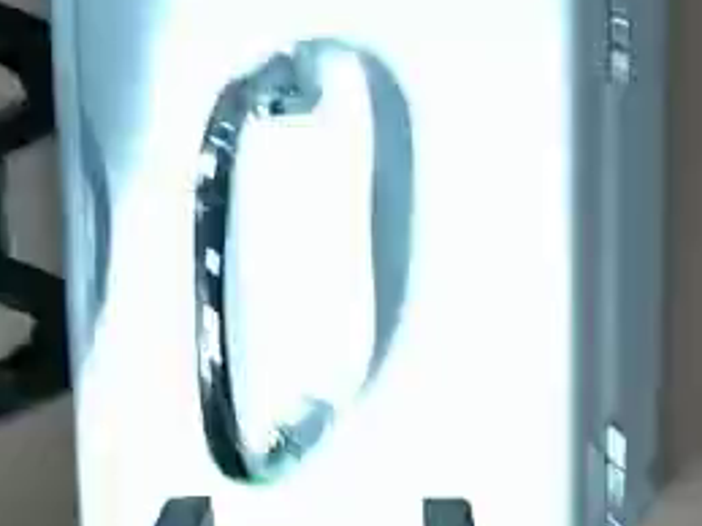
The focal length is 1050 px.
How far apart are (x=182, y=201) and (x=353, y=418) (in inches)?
2.92

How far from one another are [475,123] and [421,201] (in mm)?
24

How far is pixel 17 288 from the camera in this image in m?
0.323

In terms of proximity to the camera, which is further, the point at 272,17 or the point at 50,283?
the point at 50,283

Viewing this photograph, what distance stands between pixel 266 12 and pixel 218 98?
26 mm

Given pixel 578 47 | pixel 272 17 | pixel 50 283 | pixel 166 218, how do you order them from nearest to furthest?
pixel 578 47 < pixel 272 17 < pixel 166 218 < pixel 50 283

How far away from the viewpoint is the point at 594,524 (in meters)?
0.283

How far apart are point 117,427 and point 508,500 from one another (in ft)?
0.374

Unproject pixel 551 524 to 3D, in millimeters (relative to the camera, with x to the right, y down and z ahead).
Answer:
(51, 65, 269)

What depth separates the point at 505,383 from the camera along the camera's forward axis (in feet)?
0.872

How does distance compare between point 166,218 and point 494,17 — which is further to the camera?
point 166,218

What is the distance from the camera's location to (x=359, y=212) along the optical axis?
26.9cm

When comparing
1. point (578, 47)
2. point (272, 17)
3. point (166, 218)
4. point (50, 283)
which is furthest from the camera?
point (50, 283)

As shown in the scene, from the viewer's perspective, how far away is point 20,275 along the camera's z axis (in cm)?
32.4

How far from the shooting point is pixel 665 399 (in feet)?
1.337

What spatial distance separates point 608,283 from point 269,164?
0.096 meters

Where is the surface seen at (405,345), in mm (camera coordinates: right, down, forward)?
(14, 21, 272)

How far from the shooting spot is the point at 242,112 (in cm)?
26.6

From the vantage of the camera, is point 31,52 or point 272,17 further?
point 31,52

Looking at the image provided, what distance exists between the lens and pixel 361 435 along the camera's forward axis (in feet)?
0.925

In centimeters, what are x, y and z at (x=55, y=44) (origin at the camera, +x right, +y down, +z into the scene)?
(-8.2, -6.1, 29.1)

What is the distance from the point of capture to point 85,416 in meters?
0.313

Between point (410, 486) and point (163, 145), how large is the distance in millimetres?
112
